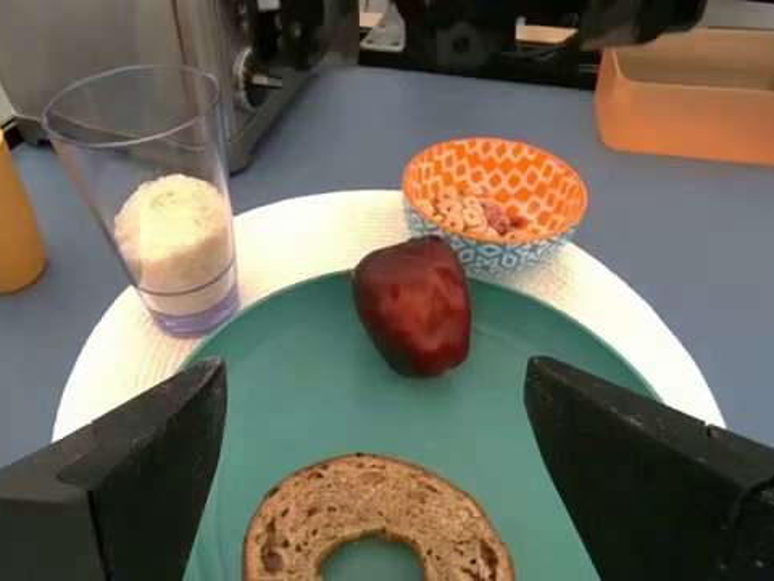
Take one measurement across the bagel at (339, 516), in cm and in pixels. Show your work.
Physical span ~ 10.0 cm
Edge pixels: (255, 516), (486, 516)
Span in the image = 486 - 255 = 231 px
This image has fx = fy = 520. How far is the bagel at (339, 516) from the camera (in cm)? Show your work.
Distance from the camera = focal length * physical span / span in the image = 520 * 10.0 / 231 = 22.5 cm
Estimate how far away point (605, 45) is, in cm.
20.6
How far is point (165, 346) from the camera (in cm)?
34.1
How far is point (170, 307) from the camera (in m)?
0.323
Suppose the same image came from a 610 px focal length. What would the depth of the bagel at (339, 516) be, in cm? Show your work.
Distance from the camera = focal length * physical span / span in the image = 610 * 10.0 / 231 = 26.4 cm
